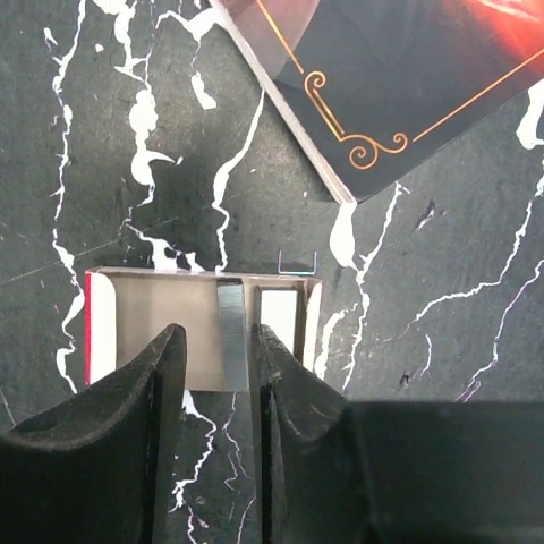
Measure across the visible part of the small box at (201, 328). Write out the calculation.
True span ≈ 4.2 cm
Edges: (199, 390), (204, 272)
Span in the image = √((204 - 199)² + (390 - 272)²) = 118 px
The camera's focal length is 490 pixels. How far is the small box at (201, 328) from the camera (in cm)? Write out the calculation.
Distance from the camera = focal length × true span / span in the image = 490 × 4.2 / 118 = 17.4 cm
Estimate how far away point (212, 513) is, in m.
0.186
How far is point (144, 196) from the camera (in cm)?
15.8
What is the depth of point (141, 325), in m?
0.164
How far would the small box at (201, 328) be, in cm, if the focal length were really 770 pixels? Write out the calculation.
Distance from the camera = focal length × true span / span in the image = 770 × 4.2 / 118 = 27.4 cm
